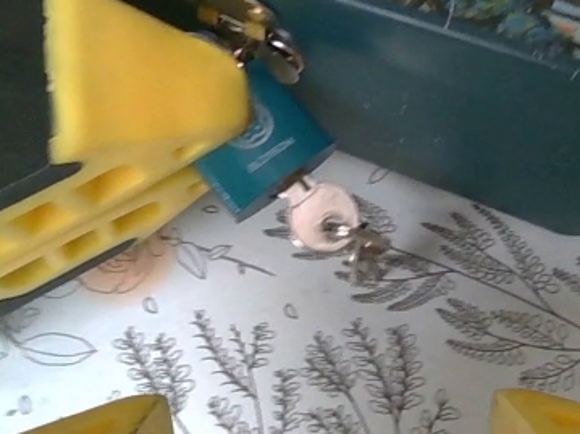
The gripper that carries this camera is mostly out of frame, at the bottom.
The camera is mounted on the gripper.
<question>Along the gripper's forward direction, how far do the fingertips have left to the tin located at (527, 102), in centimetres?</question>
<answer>3.1</answer>
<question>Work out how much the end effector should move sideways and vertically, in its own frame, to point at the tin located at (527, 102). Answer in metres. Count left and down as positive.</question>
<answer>(-0.033, -0.039)</answer>
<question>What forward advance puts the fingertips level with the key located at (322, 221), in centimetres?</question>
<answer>4.1</answer>
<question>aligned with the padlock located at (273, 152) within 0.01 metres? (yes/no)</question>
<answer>no</answer>
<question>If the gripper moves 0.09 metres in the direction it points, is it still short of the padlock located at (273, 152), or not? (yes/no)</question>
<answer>no</answer>
